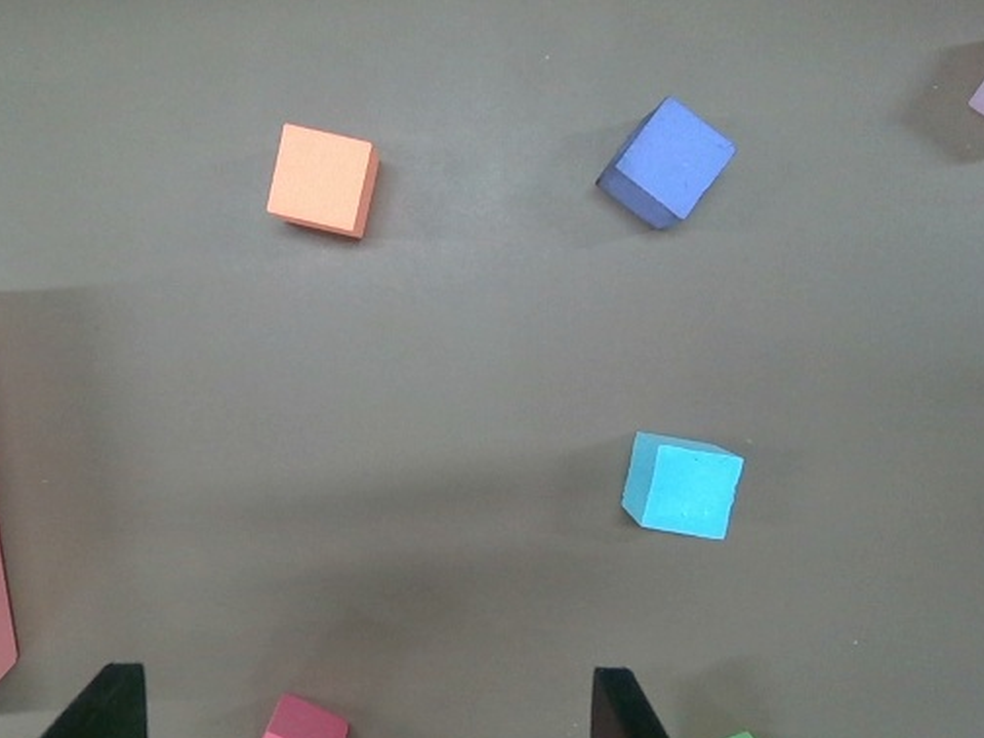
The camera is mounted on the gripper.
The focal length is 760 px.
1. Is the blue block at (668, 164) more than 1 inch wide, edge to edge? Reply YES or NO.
YES
